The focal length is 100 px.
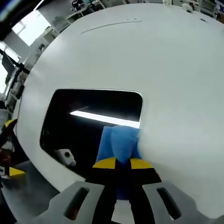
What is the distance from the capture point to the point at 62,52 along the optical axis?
335 mm

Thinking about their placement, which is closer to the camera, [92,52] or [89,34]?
[92,52]

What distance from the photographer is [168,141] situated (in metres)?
0.117

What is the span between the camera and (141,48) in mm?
188

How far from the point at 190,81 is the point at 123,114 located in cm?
13.7

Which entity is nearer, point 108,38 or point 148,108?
point 148,108

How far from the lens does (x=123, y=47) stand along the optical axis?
0.680ft

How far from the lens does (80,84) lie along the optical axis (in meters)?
0.209

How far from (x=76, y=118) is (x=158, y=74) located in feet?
0.561

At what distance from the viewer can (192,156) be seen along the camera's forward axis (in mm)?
95

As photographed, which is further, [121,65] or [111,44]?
[111,44]

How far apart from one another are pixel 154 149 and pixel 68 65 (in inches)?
12.26

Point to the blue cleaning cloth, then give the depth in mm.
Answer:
(119, 144), 103 mm

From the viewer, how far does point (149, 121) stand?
0.136m

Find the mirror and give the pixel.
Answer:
[80,126]

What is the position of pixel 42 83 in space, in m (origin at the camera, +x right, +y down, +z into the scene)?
(-0.273, -0.110, 0.300)

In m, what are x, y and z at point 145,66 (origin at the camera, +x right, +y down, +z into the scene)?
(0.062, -0.089, 0.168)

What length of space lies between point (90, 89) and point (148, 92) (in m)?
0.107

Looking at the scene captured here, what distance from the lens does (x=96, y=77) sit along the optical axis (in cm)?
19.8
